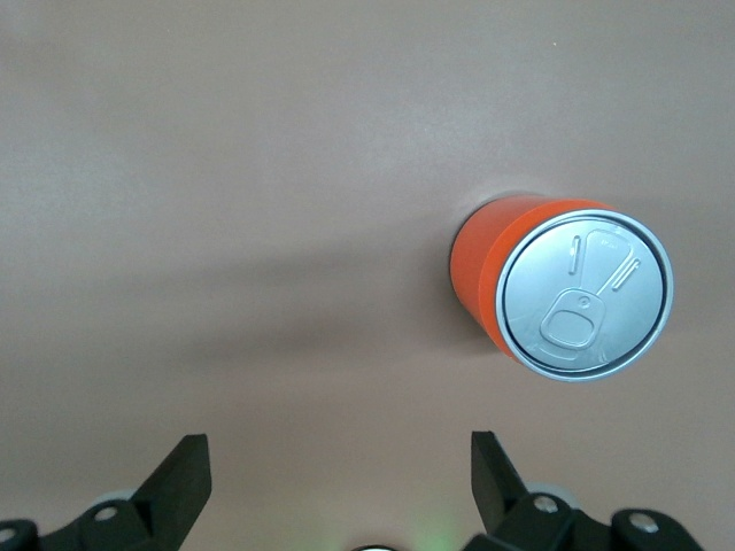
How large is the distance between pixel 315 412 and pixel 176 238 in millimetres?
326

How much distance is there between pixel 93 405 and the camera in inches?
26.74

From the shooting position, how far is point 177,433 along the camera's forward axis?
686 millimetres

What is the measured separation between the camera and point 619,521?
0.317 ft

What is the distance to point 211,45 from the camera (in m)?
0.566

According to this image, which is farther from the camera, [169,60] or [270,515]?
[270,515]

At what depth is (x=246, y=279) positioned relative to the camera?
631 mm

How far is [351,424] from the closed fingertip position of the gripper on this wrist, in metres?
0.538

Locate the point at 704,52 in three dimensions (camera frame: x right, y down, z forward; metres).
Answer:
(0.420, -0.283, 0.554)

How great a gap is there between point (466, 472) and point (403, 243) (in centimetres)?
37.2

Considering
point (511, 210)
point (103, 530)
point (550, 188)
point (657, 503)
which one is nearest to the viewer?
point (103, 530)

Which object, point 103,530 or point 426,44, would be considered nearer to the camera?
point 103,530

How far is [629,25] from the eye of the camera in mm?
550

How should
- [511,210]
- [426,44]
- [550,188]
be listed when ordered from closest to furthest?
[511,210], [426,44], [550,188]

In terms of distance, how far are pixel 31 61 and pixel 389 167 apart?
487 mm

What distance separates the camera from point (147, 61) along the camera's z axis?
22.50 inches

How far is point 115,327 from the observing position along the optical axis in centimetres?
65.1

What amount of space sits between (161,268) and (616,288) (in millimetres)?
571

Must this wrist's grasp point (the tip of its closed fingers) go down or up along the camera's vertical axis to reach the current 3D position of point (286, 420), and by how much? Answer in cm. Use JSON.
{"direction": "down", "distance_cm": 15.9}

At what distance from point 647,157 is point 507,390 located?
0.373 meters

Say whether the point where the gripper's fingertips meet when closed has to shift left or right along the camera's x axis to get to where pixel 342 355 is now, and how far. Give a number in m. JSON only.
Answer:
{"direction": "left", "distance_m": 0.030}

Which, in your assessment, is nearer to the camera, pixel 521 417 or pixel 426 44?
pixel 426 44

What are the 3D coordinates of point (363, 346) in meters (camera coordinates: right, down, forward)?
(-0.010, 0.100, 0.648)

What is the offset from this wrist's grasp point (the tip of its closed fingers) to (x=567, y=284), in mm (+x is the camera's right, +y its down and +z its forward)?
(196, -53, 251)

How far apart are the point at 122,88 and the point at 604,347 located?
25.78 inches

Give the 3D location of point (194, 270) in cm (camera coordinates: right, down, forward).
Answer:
(-25.0, -1.0, 63.0)

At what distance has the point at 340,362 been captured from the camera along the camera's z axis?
654mm
